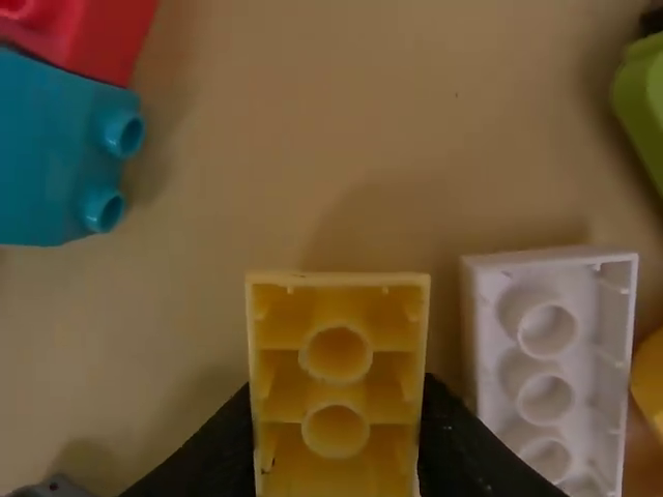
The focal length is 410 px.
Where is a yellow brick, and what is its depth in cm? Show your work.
Pixel: (336, 387)
Opposite edges: (249, 384), (422, 384)
Apparent size = 422 - 249 = 173 px
True size ≈ 3.3 cm
Distance from the camera = focal length · true size / apparent size = 410 · 3.3 / 173 = 7.8 cm
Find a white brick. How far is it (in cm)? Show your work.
Pixel: (550, 373)
Opposite edges: (471, 363), (628, 375)
Apparent size = √((628 - 471)² + (375 - 363)²) = 157 px
True size ≈ 3.2 cm
Distance from the camera = focal length · true size / apparent size = 410 · 3.2 / 157 = 8.4 cm
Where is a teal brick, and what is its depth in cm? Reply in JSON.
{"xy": [61, 150], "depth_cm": 7.1}
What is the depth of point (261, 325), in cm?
7.6
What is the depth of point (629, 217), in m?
0.088
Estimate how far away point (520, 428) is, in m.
0.090
